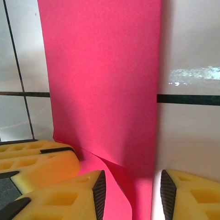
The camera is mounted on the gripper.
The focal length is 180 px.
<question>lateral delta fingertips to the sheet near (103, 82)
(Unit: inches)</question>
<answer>0.7 in to the left</answer>
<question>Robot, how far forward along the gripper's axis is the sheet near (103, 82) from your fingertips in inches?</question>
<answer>about 1.2 in</answer>
